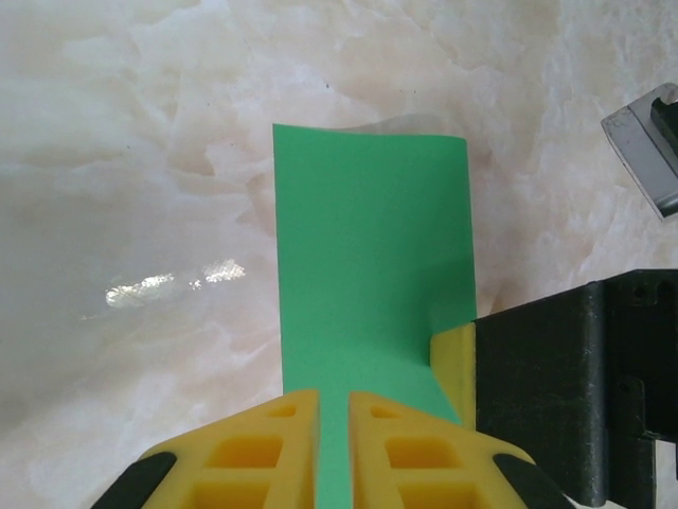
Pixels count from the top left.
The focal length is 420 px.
Question: depth of the green paper @ (372, 265)
(Unit: inches)
Answer: Looking through the camera, the green paper @ (372, 265) is about 6.8 inches away.

Question: What's the z-distance of the point at (564, 204) from the camera in inches?
Answer: The z-distance from the camera to the point at (564, 204) is 10.3 inches.

Question: Does the point at (501, 420) lie beyond 2.4 inches of the camera?
Answer: yes

Question: which is nearer, the point at (229, 103) or the point at (671, 256)
Answer: When the point at (229, 103) and the point at (671, 256) are compared by distance to the camera, the closer is the point at (229, 103).

Question: What depth does the camera see the point at (646, 28) at in inches?
Answer: The point at (646, 28) sits 13.8 inches from the camera.

